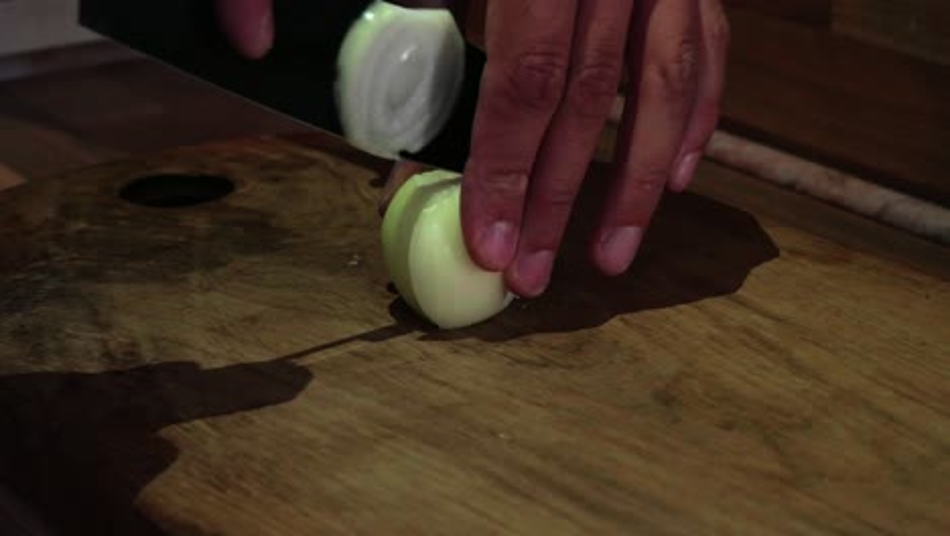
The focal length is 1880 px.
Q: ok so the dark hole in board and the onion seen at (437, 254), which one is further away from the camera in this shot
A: the dark hole in board
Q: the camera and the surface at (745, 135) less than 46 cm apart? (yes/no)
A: no
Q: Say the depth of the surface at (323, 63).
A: 60.1 cm
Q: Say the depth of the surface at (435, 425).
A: 58.4 cm
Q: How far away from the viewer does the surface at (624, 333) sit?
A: 64.0 cm
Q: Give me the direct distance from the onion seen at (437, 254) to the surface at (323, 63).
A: 7.7 cm
